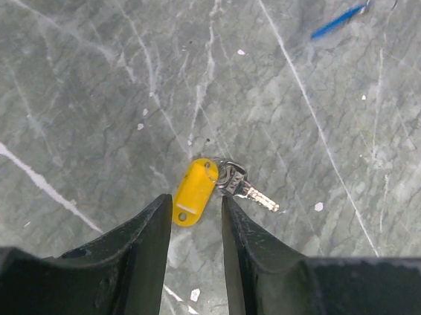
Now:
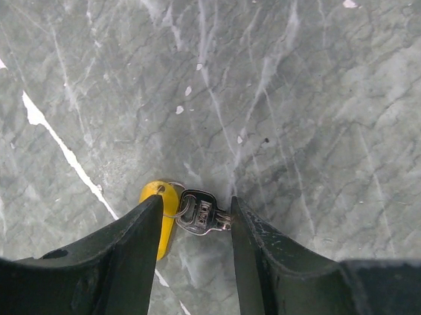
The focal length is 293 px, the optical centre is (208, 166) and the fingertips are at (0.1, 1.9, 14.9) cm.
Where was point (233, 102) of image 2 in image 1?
[180, 117]
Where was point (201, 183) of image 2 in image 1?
[165, 180]
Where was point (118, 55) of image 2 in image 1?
[81, 89]
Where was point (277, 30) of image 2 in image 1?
[202, 67]
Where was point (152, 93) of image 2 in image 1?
[115, 116]
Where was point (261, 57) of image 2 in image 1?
[194, 85]
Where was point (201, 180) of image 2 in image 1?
[165, 177]
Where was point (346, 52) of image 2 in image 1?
[245, 79]
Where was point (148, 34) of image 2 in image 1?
[106, 72]
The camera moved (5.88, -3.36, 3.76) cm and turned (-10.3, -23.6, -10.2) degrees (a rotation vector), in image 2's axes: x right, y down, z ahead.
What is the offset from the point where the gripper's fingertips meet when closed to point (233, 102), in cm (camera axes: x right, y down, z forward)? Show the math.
Same point in image 1: (180, 117)
Lens distortion: small
Corrected for the turn = (180, 117) rotated by (10.3, 23.6, 10.2) degrees = (321, 63)
Shift in x = 321 - 233 = 88 px
Pixels from centre = 321 - 208 = 113 px
Depth = (focal length · move right - pixels from centre · move ahead) / shift = (293 · 5.88 - 113 · 3.76) / 88 = (1722.84 - 424.88) / 88 = 1297.96 / 88 = 14.7 cm
Right of the camera = (x - centre x) · depth / focal length = (233 - 208) · 14.7 / 293 = 1.3 cm
Down from the camera = (y - centre y) · depth / focal length = (102 - 166) · 14.7 / 293 = -3.2 cm
From the fingertips = (right, down, depth) - fingertips = (1.3, -3.2, 14.7) - (0.1, 1.9, 14.9) = (1.2, -5.1, -0.2) cm
Between the fingers? no
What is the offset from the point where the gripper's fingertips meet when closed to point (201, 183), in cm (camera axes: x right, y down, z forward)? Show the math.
Same point in image 1: (165, 180)
Lens distortion: small
Corrected for the turn = (165, 180) rotated by (10.3, 23.6, 10.2) degrees = (291, 129)
Shift in x = 291 - 201 = 90 px
Pixels from centre = 291 - 208 = 83 px
Depth = (focal length · move right - pixels from centre · move ahead) / shift = (293 · 5.88 - 83 · 3.76) / 90 = (1722.84 - 312.08) / 90 = 1410.76 / 90 = 15.7 cm
Right of the camera = (x - centre x) · depth / focal length = (201 - 208) · 15.7 / 293 = -0.4 cm
Down from the camera = (y - centre y) · depth / focal length = (183 - 166) · 15.7 / 293 = 0.9 cm
From the fingertips = (right, down, depth) - fingertips = (-0.4, 0.9, 15.7) - (0.1, 1.9, 14.9) = (-0.5, -1.0, 0.8) cm
Between the fingers? maybe
